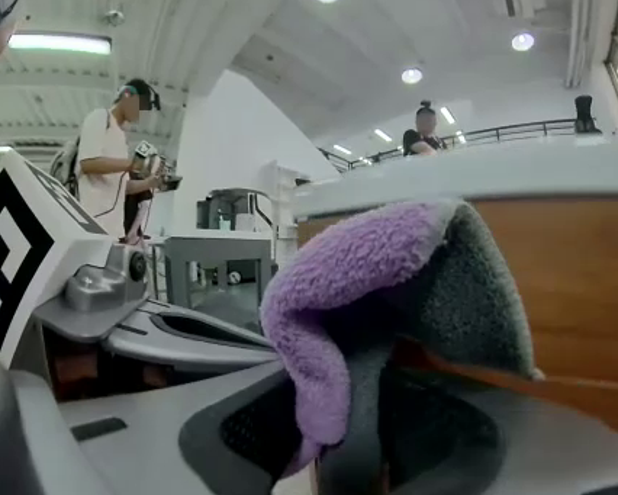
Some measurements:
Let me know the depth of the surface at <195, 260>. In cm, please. It's roughly 76 centimeters from the lens.
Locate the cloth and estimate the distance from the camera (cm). <353, 289>, 4 centimeters
